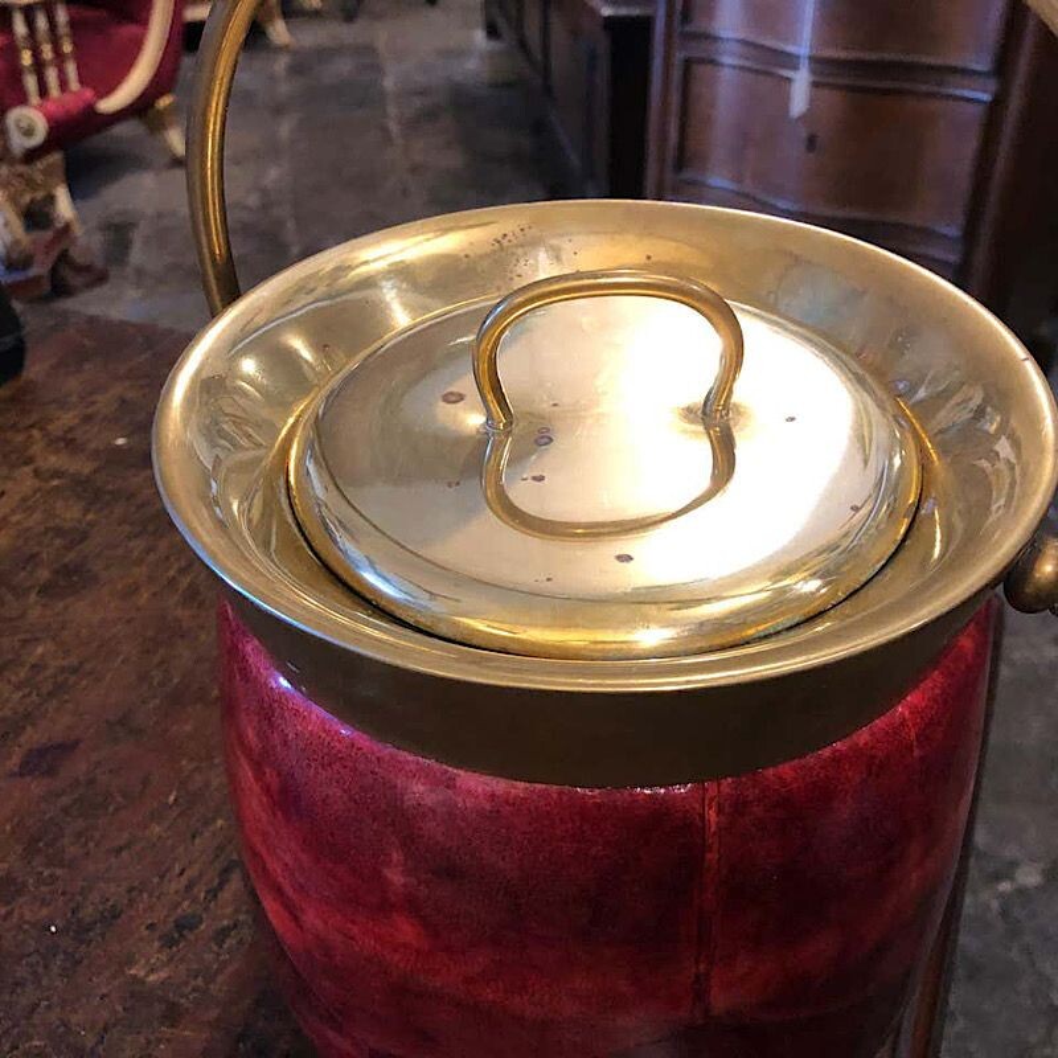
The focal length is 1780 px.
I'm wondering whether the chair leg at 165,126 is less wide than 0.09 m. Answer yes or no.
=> Yes
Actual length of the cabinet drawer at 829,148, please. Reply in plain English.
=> I'd say 0.39 m.
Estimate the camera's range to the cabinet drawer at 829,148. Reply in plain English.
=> Maybe 2.32 m.
